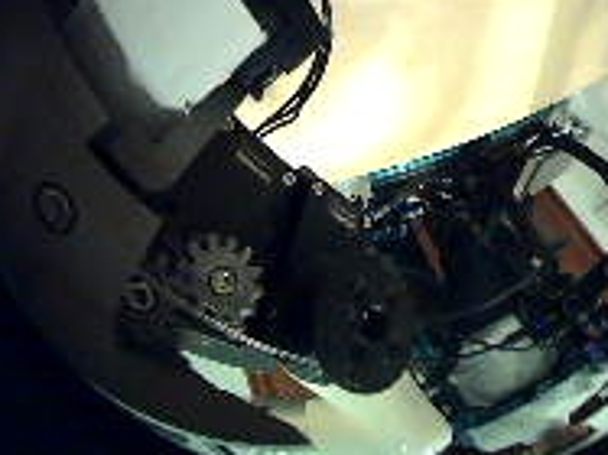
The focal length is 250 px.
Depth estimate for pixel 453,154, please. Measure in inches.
It's about 11.7 inches away.
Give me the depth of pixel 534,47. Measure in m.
Depth: 0.101 metres.
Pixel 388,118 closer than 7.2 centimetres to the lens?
No.
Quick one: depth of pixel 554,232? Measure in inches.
Roughly 44.4 inches.
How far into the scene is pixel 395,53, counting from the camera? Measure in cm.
About 10.7 centimetres.
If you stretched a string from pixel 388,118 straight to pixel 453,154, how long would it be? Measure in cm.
About 19.7 centimetres apart.
